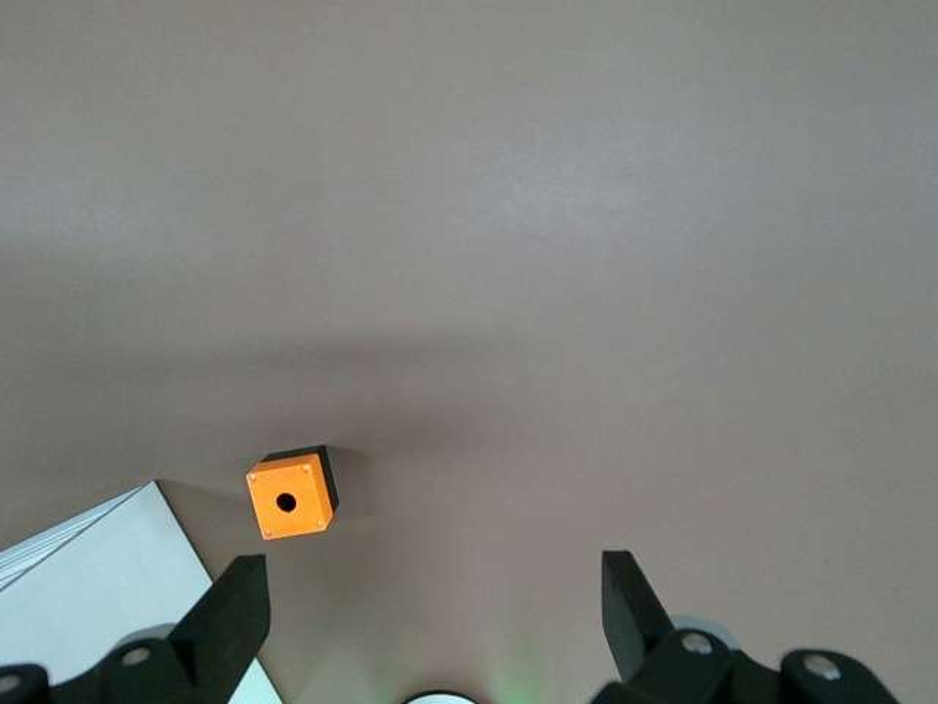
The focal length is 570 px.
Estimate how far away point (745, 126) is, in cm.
59.4
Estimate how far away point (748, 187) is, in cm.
60.6
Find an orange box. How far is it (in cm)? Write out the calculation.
Pixel: (290, 484)
Opposite edges: (252, 501), (334, 485)
Span in the image = sqrt((334 - 252)**2 + (501 - 485)**2) = 84 px
Physical span ~ 8.9 cm
Distance from the camera = focal length * physical span / span in the image = 570 * 8.9 / 84 = 60.4 cm
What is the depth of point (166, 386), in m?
0.655
